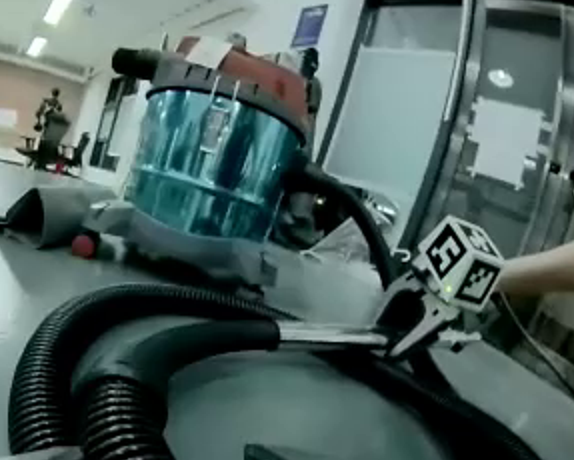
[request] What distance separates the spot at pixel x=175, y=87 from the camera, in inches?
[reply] 18.6
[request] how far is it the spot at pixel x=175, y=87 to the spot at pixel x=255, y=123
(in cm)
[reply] 14.2
